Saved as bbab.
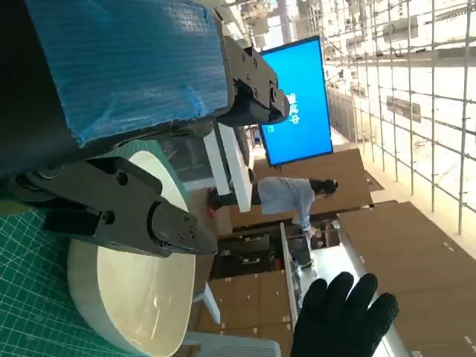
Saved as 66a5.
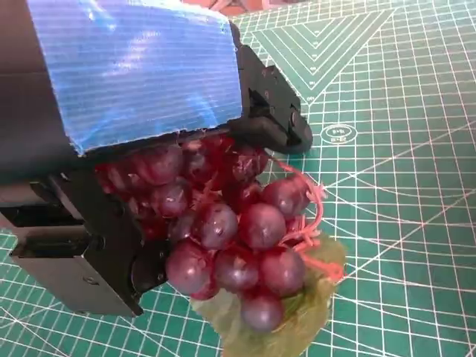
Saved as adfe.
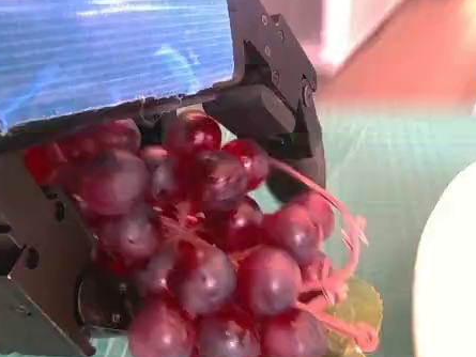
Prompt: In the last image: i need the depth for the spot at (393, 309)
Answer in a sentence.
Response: I'd estimate 0.23 metres.

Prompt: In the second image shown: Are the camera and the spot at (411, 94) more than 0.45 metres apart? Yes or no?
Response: no

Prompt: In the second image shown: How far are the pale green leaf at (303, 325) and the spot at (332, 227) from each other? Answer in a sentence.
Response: The distance is about 0.05 metres.

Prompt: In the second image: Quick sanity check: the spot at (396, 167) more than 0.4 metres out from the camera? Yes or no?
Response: no

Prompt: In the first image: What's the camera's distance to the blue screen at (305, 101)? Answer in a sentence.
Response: That's 1.46 metres.

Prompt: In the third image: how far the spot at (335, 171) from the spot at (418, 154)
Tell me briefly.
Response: Around 0.07 metres, point to point.

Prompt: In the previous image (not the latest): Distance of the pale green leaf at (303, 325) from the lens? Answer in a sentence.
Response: I'd say 0.12 metres.

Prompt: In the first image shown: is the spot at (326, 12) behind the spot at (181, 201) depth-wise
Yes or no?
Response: yes

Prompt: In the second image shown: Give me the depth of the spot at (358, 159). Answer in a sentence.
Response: I'd estimate 0.16 metres.

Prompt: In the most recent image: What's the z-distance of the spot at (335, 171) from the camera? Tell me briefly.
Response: Close to 0.32 metres.

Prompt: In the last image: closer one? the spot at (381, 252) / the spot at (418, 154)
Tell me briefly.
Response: Closer: the spot at (381, 252)

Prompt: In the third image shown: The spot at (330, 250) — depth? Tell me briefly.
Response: Depth: 0.27 metres.

